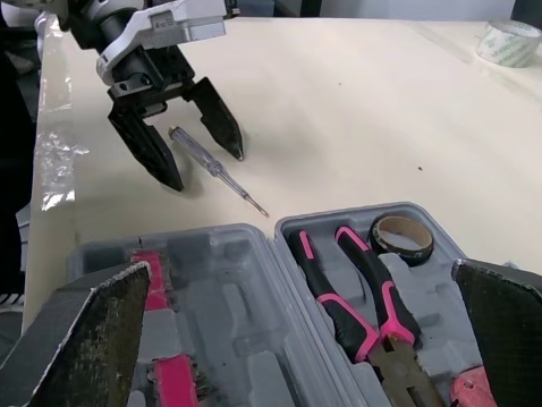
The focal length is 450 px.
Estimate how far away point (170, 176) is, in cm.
34.1
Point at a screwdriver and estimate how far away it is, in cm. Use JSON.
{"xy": [177, 134], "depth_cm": 40.0}
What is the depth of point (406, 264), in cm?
29.1
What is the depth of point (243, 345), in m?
0.238
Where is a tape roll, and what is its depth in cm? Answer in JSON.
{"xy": [510, 43], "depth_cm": 61.0}
